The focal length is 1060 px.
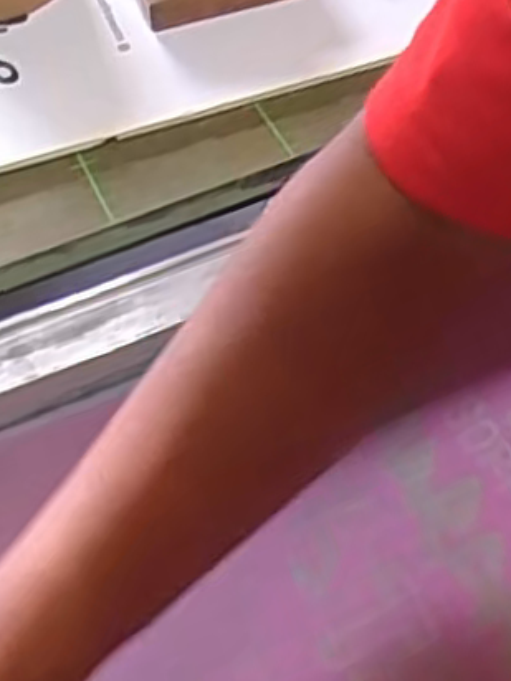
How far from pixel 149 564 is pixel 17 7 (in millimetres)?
409

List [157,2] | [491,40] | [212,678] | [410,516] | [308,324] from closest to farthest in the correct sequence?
[491,40]
[308,324]
[212,678]
[410,516]
[157,2]

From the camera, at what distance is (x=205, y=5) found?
598mm

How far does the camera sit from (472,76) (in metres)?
0.325

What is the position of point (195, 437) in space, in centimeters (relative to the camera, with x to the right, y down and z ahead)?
(-1.9, 3.0, 34.1)

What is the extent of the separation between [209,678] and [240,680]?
11 mm

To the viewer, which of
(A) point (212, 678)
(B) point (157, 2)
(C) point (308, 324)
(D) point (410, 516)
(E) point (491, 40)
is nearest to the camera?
(E) point (491, 40)

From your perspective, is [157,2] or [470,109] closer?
[470,109]

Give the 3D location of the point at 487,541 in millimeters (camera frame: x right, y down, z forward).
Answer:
(89, 76, 427)

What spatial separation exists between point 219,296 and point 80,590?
0.103 meters

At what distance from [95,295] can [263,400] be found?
0.147 meters

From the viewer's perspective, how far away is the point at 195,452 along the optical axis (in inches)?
13.41

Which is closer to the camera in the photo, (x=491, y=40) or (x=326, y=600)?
(x=491, y=40)

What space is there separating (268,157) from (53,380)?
0.176 m

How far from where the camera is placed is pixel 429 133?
344mm

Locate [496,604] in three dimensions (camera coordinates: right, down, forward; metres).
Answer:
(0.089, 0.096, 0.413)

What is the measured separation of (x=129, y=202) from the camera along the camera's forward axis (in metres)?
0.529

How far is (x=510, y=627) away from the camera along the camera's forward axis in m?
0.408

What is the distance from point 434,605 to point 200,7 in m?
0.358

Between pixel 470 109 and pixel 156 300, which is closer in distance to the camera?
pixel 470 109

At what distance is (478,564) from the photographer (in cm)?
42.2

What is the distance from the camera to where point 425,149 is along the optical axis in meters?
0.347

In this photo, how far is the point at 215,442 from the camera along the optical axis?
0.342 meters
